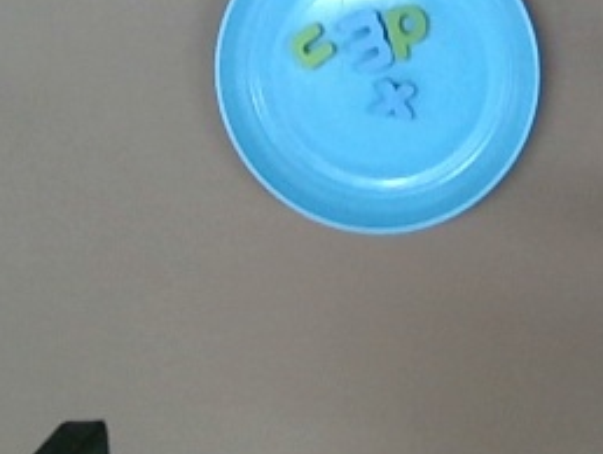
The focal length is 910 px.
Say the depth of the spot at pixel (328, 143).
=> Close to 58.6 cm.
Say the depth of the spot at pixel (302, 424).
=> Close to 66.1 cm.
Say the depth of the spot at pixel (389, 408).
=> Close to 64.5 cm.
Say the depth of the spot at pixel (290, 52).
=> Close to 57.1 cm.
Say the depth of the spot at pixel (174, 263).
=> Close to 64.0 cm.
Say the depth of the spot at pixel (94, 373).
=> Close to 67.6 cm.
